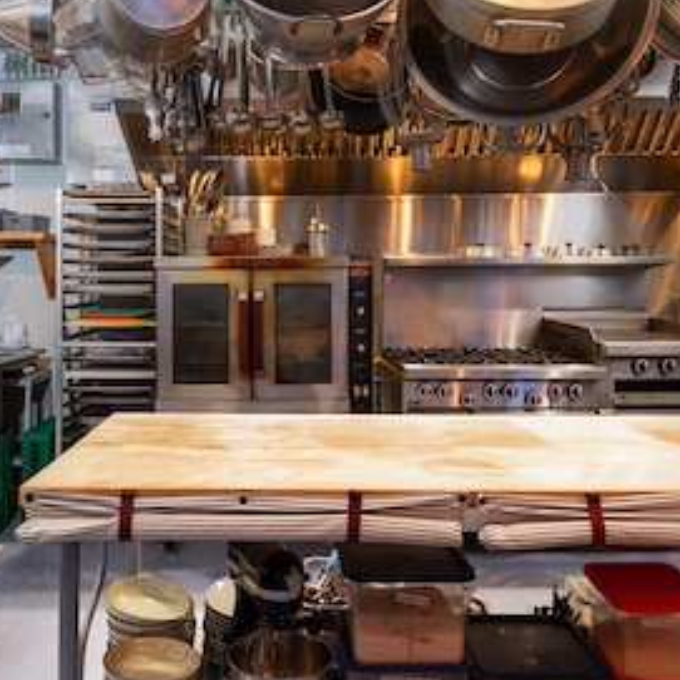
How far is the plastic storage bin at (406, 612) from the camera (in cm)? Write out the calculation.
Opposite edges: (339, 581), (473, 581)
Actual span ≈ 29.9 cm
Apparent span = 473 - 339 = 134 px
Focal length ≈ 730 px
Depth = focal length × actual span / apparent span = 730 × 29.9 / 134 = 162.9 cm
